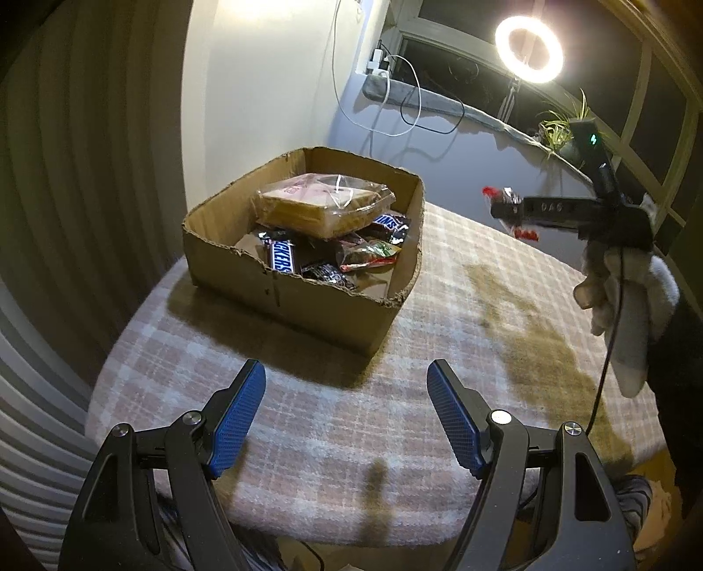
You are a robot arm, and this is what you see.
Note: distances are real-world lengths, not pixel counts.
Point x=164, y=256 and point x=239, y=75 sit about 0.222 meters from each other.
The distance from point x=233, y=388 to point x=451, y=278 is 0.254 meters.
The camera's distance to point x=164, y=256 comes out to 0.263 meters.
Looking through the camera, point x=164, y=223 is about 0.229 meters away.
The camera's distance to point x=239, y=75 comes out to 0.204 meters.
